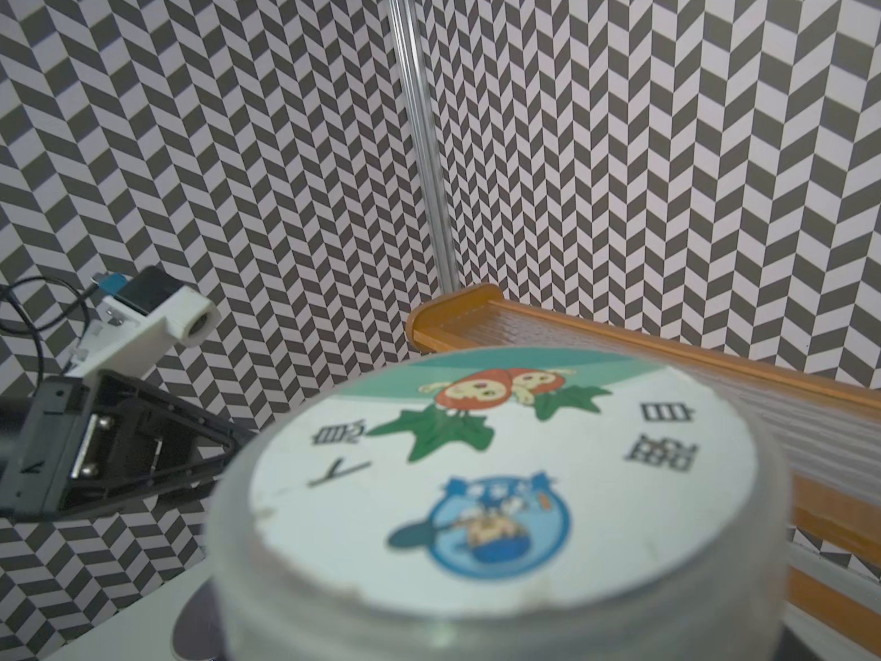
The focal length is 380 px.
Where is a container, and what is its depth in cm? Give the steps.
Position in the image: (503, 502)
Endpoints: (213, 504), (788, 504)
Apparent size = 788 - 213 = 575 px
Actual size ~ 9.9 cm
Depth = focal length * actual size / apparent size = 380 * 9.9 / 575 = 6.5 cm
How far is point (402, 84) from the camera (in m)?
0.629
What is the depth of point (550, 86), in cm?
47.9
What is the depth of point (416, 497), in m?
0.062
